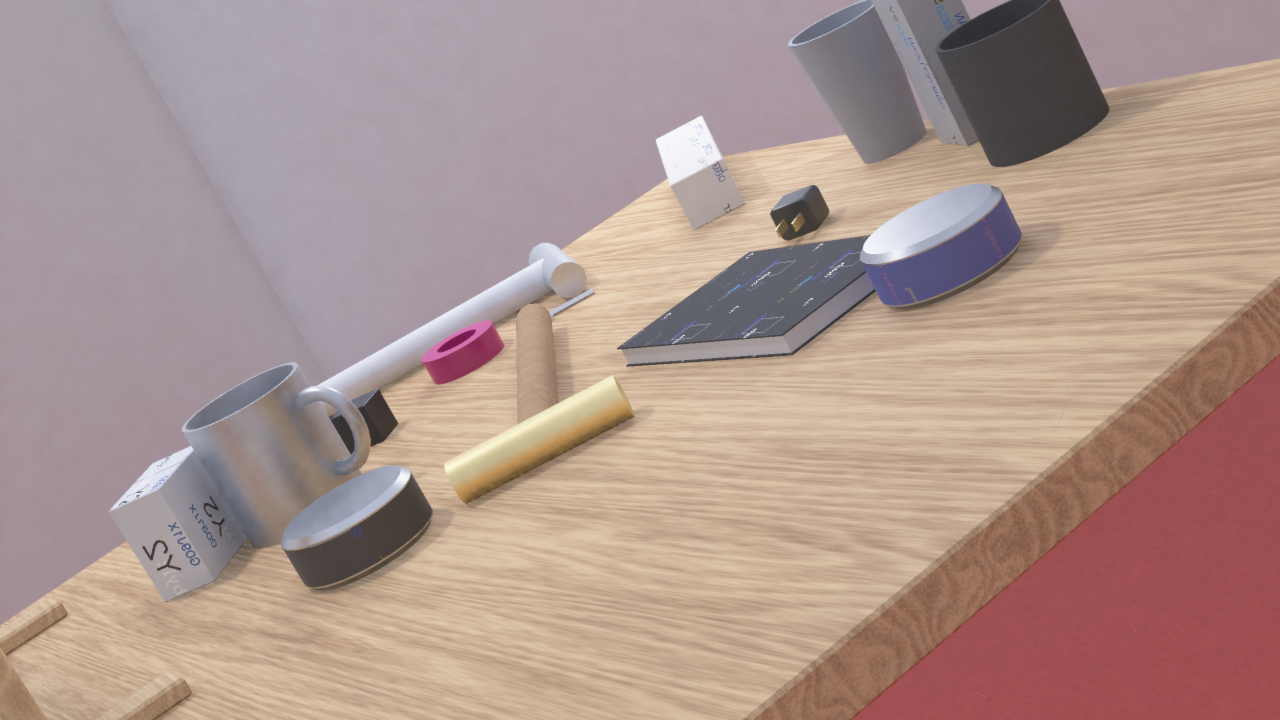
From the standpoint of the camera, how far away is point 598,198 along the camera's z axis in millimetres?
5107

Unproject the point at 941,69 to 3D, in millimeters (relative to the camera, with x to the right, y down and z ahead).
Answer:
(196, -189, 1451)

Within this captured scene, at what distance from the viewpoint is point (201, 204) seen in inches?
210.55

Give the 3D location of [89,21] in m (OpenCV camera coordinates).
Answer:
(-1.286, -0.791, 5.211)

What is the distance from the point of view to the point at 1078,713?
8.525ft

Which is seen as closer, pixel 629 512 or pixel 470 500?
pixel 629 512

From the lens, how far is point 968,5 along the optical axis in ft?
15.254

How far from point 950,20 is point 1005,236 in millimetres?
297

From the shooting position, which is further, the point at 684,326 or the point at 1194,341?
the point at 684,326

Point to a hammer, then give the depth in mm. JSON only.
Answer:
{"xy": [537, 415], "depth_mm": 1280}

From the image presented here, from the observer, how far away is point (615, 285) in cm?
160.1

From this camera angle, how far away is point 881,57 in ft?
4.992

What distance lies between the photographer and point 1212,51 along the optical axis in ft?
14.872

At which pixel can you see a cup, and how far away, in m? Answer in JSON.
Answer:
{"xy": [861, 81], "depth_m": 1.521}

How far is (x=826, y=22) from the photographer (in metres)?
1.572

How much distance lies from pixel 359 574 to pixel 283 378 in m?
0.243

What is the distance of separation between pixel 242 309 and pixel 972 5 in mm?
1894

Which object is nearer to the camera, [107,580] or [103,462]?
[107,580]

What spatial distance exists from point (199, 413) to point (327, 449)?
0.314ft
